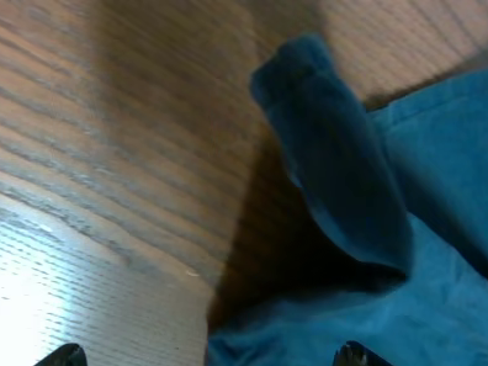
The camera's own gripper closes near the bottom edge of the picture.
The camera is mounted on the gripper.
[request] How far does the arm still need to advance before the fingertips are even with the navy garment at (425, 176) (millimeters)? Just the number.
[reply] 168
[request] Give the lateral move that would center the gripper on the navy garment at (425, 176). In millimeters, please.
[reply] 135 right
